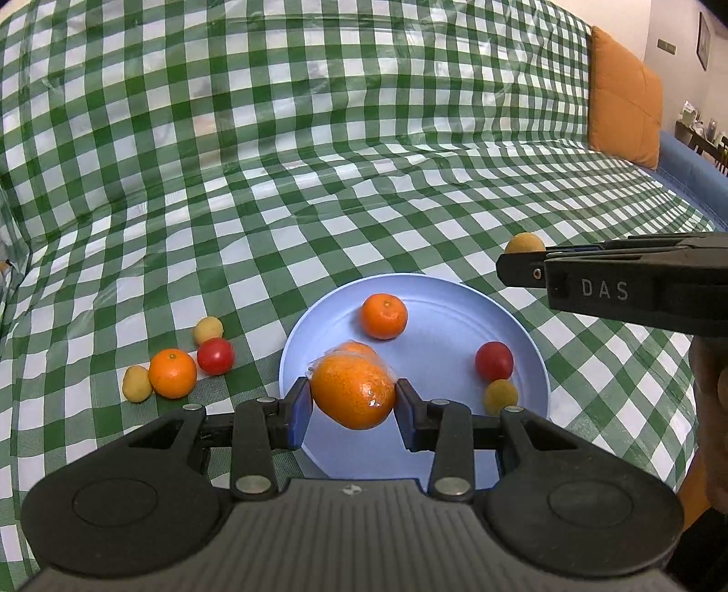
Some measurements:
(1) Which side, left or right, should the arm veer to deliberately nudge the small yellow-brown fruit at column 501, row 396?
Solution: Right
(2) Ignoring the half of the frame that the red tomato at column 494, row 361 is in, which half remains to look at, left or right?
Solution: Left
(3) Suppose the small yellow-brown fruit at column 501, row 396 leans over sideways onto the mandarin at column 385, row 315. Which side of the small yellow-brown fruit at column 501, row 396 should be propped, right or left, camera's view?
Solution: Left
